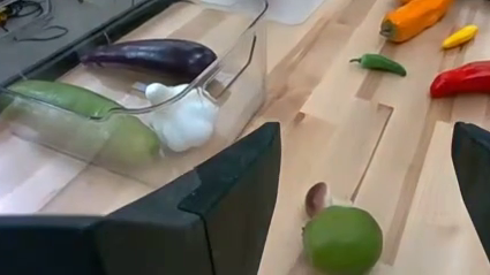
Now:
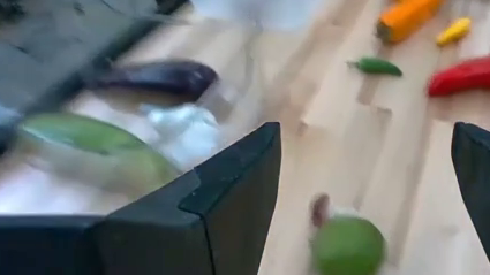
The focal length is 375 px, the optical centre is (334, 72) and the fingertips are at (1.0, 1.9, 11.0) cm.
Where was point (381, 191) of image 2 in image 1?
[378, 183]
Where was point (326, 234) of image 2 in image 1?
[321, 221]
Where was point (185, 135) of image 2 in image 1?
[178, 113]
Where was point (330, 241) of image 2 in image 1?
[324, 229]
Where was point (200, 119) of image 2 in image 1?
[195, 98]
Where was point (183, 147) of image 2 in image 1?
[176, 125]
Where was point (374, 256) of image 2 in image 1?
[370, 248]
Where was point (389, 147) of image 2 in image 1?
[388, 143]
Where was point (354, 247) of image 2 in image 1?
[349, 236]
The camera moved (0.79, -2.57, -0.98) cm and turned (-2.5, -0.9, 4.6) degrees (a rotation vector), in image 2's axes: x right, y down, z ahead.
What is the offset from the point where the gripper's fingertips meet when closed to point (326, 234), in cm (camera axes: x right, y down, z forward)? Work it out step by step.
Match in image 1: (321, 221)
Lens distortion: small
Corrected for the turn = (321, 221) rotated by (2.5, 0.9, -4.6) degrees = (338, 203)
Shift in y = 203 - 234 = -31 px
Pixels from centre = 203 - 72 = 131 px
Depth = (focal length * move down - pixels from centre * move ahead) / shift = (375 * (-2.57) - 131 * (-0.98)) / (-31) = (-963.75 - (-128.38)) / (-31) = -835.37 / (-31) = 26.9 cm
Right of the camera ≈ -0.5 cm
Down from the camera ≈ 11.8 cm
Offset = (right, down, depth) - fingertips = (-0.5, 11.8, 26.9) - (1.0, 1.9, 11.0) = (-1.5, 9.9, 15.9) cm
Between the fingers? no
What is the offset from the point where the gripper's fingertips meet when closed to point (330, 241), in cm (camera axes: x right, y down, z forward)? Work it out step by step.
Match in image 1: (324, 229)
Lens distortion: small
Corrected for the turn = (324, 229) rotated by (2.5, 0.9, -4.6) degrees = (342, 210)
Shift in y = 210 - 241 = -31 px
Pixels from centre = 210 - 72 = 138 px
Depth = (focal length * move down - pixels from centre * move ahead) / shift = (375 * (-2.57) - 138 * (-0.98)) / (-31) = (-963.75 - (-135.24)) / (-31) = -828.51 / (-31) = 26.7 cm
Right of the camera = (x - centre x) * depth / focal length = (330 - 334) * 26.7 / 375 = -0.3 cm
Down from the camera = (y - centre y) * depth / focal length = (241 - 72) * 26.7 / 375 = 12.0 cm
Offset = (right, down, depth) - fingertips = (-0.3, 12.0, 26.7) - (1.0, 1.9, 11.0) = (-1.3, 10.1, 15.7) cm
Between the fingers? no
